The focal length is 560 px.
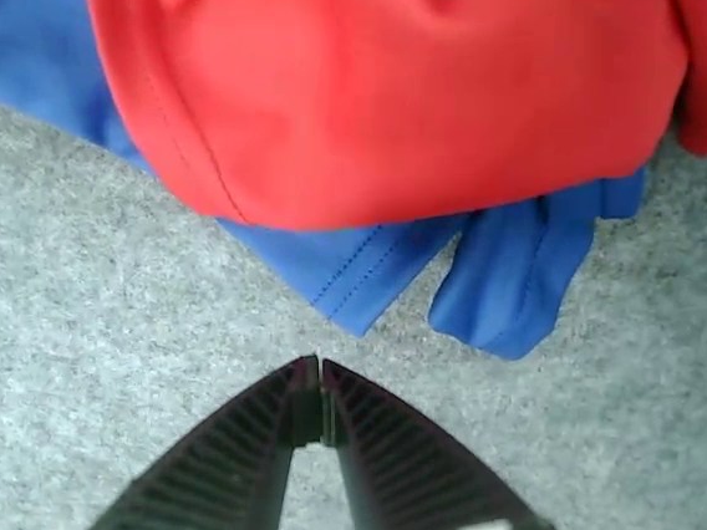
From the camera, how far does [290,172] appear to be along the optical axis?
0.136 metres

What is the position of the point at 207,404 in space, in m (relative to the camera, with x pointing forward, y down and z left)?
(0.215, 0.054, 0.056)

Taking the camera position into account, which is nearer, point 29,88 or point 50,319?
point 29,88

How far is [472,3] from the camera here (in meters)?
0.106

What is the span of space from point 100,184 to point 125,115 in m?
0.077

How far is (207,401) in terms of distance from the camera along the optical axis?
21.5cm

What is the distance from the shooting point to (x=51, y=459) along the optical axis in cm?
22.6

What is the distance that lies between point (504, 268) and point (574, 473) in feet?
0.321

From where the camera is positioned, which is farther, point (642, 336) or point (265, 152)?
point (642, 336)

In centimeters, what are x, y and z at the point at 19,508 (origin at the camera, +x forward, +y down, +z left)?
(23.2, 10.1, 13.9)

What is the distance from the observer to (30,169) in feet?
0.646

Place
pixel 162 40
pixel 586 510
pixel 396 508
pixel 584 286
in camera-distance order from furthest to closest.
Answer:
1. pixel 586 510
2. pixel 584 286
3. pixel 162 40
4. pixel 396 508

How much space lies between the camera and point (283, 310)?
0.668ft

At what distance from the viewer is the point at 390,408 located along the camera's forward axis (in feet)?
0.358

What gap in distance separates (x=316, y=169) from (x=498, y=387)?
4.61 inches

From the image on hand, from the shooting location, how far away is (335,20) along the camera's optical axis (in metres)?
0.118

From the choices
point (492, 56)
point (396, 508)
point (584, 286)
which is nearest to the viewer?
point (396, 508)

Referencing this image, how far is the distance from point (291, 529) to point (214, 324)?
92mm

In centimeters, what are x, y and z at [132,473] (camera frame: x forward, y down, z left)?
(22.7, 8.4, 8.9)

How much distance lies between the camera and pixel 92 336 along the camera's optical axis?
0.212 m

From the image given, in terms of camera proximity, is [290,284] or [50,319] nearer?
[290,284]

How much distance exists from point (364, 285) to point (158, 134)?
71mm

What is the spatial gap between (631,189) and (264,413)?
4.38 inches
